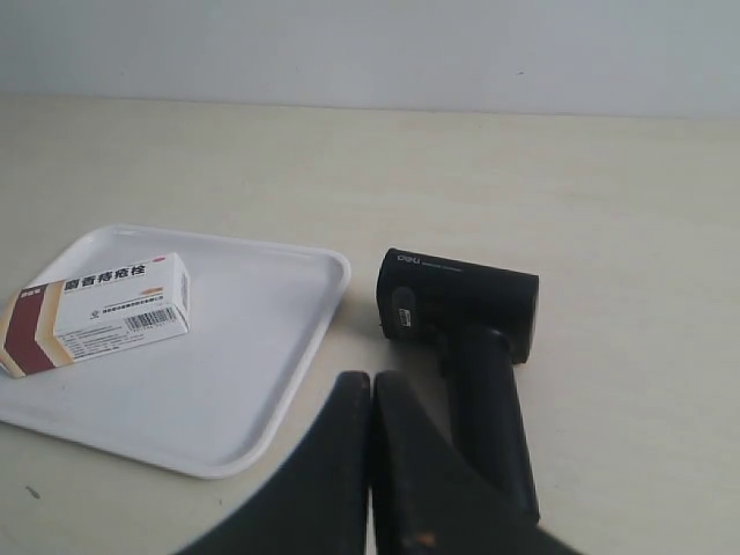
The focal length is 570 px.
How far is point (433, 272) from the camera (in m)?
0.34
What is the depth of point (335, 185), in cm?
55.2
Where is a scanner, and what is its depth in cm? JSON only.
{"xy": [464, 308], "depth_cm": 33.2}
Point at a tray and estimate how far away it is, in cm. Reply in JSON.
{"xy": [266, 382], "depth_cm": 37.8}
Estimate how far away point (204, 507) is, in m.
0.32
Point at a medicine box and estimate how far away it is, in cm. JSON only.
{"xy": [100, 310], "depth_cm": 40.3}
